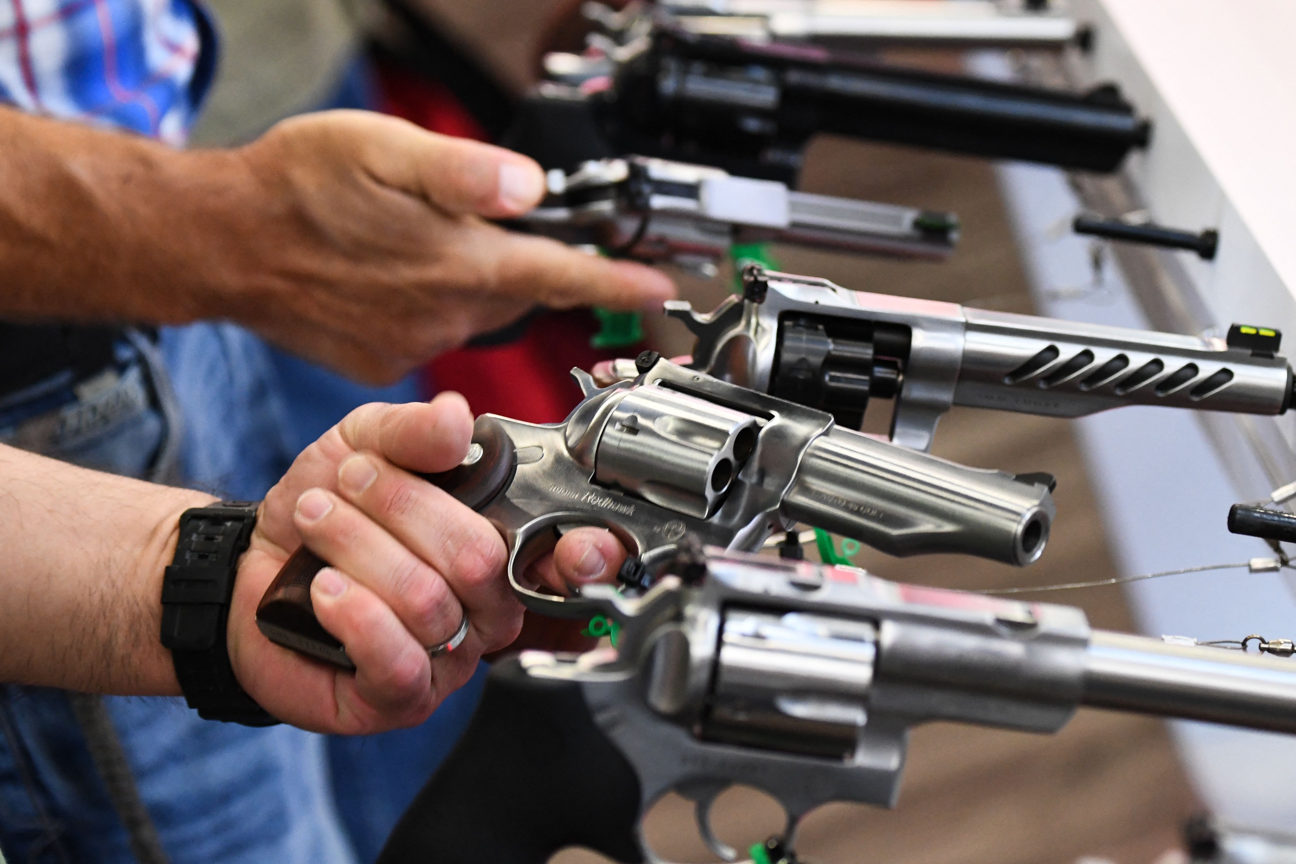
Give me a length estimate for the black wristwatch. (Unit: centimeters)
About 6.7 centimeters

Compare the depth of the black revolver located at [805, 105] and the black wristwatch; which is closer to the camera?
The black wristwatch

